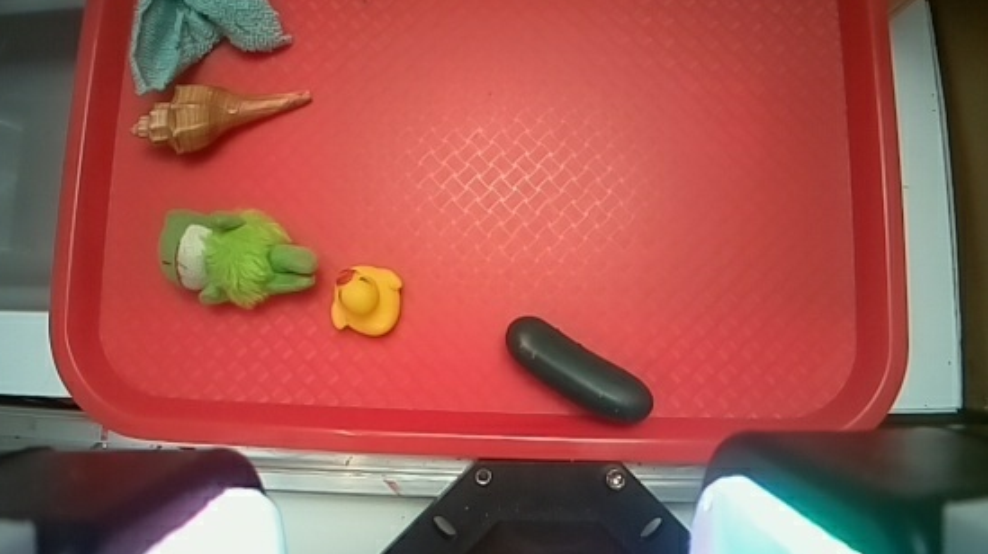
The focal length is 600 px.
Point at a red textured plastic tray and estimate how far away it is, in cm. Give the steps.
Position in the image: (672, 67)
Edge pixels: (69, 149), (898, 165)
Size in pixels = sqrt((898 - 69)^2 + (165 - 149)^2) = 829 px
Real size ≈ 40.6 cm
Depth = focal length * real size / size in pixels = 600 * 40.6 / 829 = 29.4 cm
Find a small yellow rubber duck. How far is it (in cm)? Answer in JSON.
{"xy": [364, 303], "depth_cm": 26.7}
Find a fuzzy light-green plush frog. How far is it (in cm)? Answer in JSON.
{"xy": [234, 256], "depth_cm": 26.2}
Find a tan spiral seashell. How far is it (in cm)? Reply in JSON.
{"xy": [213, 116], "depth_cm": 28.2}
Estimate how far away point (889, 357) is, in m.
0.264
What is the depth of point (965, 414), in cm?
27.1
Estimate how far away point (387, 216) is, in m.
0.289
